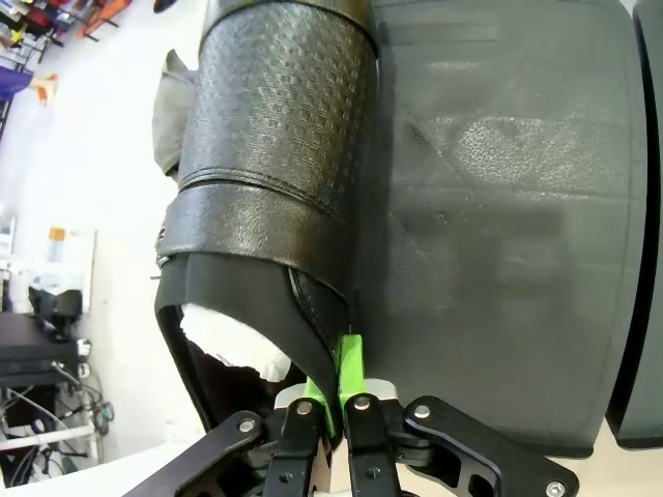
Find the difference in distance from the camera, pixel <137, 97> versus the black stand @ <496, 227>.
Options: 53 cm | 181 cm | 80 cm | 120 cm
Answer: 181 cm
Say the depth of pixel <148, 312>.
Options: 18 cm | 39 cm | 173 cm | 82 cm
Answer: 173 cm
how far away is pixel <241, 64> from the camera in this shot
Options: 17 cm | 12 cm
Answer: 12 cm
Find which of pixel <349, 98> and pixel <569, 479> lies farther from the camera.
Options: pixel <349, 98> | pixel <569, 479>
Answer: pixel <349, 98>
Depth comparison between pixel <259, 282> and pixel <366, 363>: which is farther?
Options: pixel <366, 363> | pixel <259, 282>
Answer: pixel <366, 363>
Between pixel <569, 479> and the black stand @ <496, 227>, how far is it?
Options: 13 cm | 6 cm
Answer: 13 cm
